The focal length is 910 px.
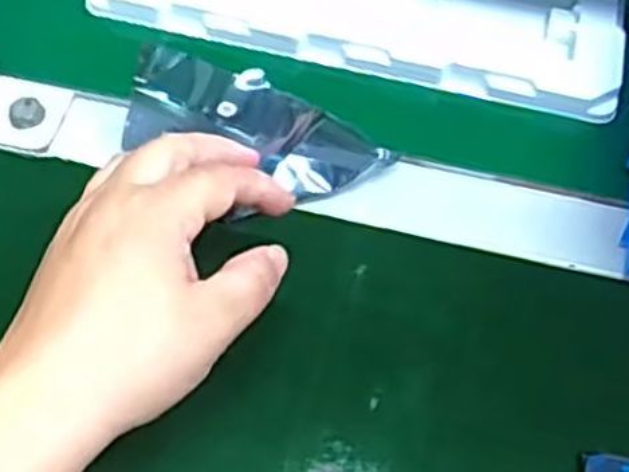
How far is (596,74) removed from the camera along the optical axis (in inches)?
18.23

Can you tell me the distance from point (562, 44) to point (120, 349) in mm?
313

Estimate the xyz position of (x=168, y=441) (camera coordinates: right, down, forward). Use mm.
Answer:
(-55, 78, 342)

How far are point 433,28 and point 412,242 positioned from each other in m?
0.13

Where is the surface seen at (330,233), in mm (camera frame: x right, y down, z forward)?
(7, -1, 403)

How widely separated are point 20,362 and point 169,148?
0.330 ft

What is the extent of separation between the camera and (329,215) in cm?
41.0

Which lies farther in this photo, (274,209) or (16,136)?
(16,136)

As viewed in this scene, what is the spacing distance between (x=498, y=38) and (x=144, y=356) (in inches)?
11.19

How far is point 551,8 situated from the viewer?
1.642 feet

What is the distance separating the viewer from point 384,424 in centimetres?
35.1

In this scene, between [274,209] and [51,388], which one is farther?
[274,209]

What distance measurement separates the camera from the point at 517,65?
1.527 feet

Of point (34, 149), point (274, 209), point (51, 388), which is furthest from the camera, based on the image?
point (34, 149)

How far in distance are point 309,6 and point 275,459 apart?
251mm

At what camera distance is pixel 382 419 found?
13.88 inches

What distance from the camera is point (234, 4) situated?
48.2 centimetres

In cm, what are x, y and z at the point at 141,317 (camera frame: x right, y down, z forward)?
(-5.4, 2.5, 28.3)

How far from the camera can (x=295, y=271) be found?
39.0cm

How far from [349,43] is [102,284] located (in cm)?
23.2

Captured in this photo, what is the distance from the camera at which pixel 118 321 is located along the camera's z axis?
281mm

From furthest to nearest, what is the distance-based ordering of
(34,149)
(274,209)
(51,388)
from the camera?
(34,149), (274,209), (51,388)
